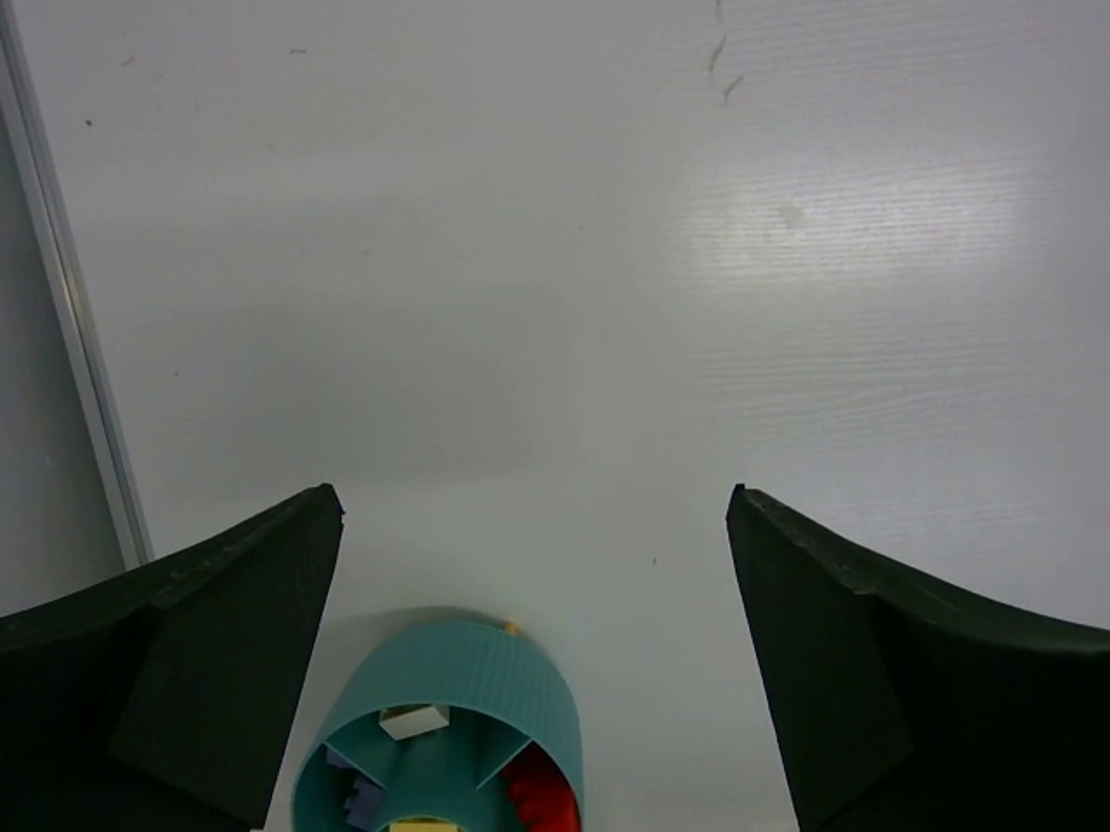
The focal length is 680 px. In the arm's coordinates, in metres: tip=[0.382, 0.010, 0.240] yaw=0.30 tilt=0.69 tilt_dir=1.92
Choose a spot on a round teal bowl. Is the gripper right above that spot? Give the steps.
Round teal bowl: at (510, 701)
Going straight down, the gripper lands at: (562, 373)
Gap right in the image: about -0.024 m
Gap up in the image: about -0.155 m
Image right, in the arm's axes = (cos(yaw), sin(yaw)) = (cos(0.30), sin(0.30)) = (0.955, 0.296)
Image up, in the arm's axes = (-sin(yaw), cos(yaw)) = (-0.296, 0.955)
Move = gap right * image right + gap up * image up = -0.024 * (0.955, 0.296) + (-0.155) * (-0.296, 0.955) = (0.023, -0.155) m
Target = tip + move = (0.382, 0.010) + (0.023, -0.155) = (0.405, -0.145) m
Distance to move = sqrt(0.023^2 + (-0.155)^2) = 0.157 m
Lined up (within 0.02 m)? 0.157 >= 0.02, so no
